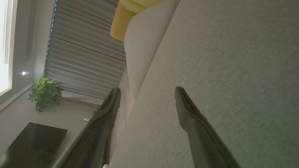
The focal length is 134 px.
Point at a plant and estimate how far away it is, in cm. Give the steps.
Pixel: (43, 91)
Endpoints: (38, 81), (54, 105)
Apparent span = √((54 − 38)² + (105 − 81)²) = 29 px
Real span ≈ 65.4 cm
Distance = focal length × real span / apparent span = 134 × 65.4 / 29 = 302.2 cm
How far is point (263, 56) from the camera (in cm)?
12.4
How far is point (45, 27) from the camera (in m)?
3.072
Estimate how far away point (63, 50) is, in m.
3.430
